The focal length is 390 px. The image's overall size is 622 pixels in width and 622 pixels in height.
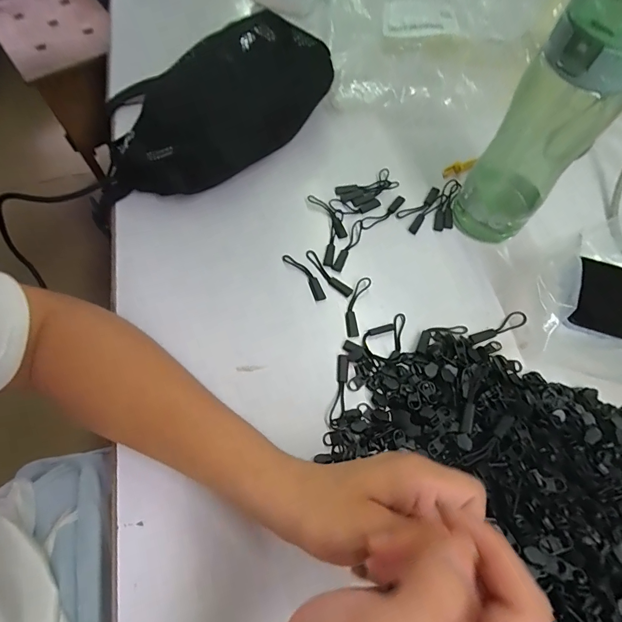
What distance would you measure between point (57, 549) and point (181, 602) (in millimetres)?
143

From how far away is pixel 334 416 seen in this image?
1.036 feet

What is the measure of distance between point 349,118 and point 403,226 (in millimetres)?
152

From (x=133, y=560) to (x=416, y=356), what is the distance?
10.28 inches

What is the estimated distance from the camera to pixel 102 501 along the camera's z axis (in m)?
0.389

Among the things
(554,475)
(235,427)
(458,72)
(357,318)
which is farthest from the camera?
(458,72)

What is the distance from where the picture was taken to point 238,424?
251mm

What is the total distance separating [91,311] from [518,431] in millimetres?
339

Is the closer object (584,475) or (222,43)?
(584,475)

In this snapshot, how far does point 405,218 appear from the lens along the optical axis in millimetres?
404

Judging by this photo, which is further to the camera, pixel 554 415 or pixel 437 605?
pixel 554 415

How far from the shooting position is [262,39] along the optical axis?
0.423 m

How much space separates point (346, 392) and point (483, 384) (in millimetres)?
110

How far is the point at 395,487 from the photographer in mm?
208

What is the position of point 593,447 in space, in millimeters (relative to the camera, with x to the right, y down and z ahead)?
(216, 104, 297)

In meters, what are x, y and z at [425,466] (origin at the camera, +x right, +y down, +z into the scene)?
(0.063, 0.087, 0.216)

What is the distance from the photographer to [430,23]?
1.697 ft

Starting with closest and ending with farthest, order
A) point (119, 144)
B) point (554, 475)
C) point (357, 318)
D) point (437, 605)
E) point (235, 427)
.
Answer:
point (437, 605) → point (235, 427) → point (554, 475) → point (357, 318) → point (119, 144)

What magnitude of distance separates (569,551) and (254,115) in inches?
19.47

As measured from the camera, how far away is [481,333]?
351 mm

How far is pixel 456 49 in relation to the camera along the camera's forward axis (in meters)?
0.471

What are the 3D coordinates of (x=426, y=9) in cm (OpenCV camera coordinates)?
(15.5, -40.6, 52.4)

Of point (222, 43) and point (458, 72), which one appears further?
point (458, 72)
